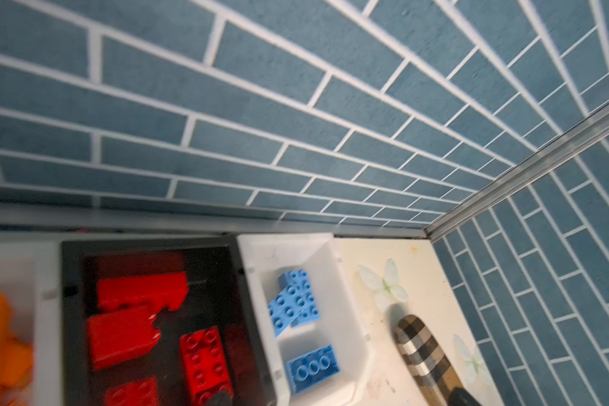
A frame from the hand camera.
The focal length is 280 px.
For the light-blue studded brick @ (313,367) and the long red studded plastic brick @ (132,399) to be equally far from the camera by moving only the light-blue studded brick @ (313,367), should the light-blue studded brick @ (313,367) go away from the camera or toward the camera? Format: JSON
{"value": "toward the camera"}
In the camera image, if the gripper moves a little to the left, is it moving toward or away from the long red studded plastic brick @ (132,399)? Format: JSON
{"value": "toward"}
Would tapping the long red studded plastic brick @ (132,399) from the left move it closer to the middle of the image? Format: JSON
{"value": "yes"}
